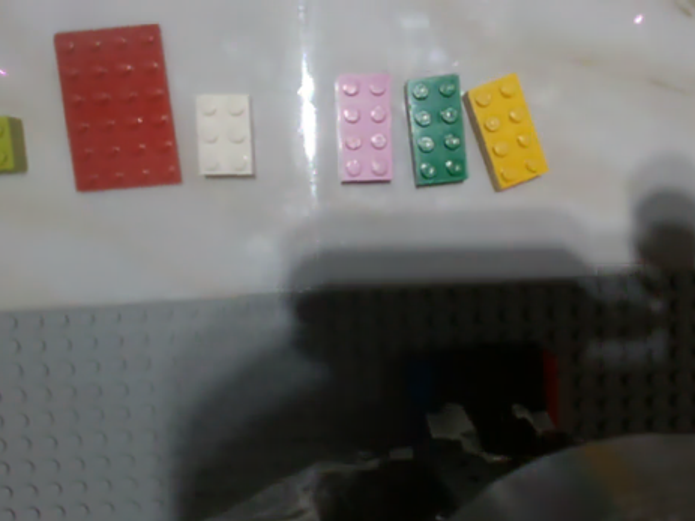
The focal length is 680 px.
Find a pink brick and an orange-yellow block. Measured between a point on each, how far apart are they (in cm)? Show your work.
Pink brick: at (365, 156), depth ≈ 21.1 cm
Orange-yellow block: at (496, 104), depth ≈ 21.0 cm
Gap in the image plane ≈ 4.3 cm
Depth gap = 21.1 - 21.0 = 0.1 cm
Distance = sqrt(gap in the image plane^2 + depth gap^2) = sqrt(4.3^2 + 0.1^2) = 4.3 cm
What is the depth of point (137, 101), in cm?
21.1
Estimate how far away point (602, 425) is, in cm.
22.8
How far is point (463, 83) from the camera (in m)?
0.22
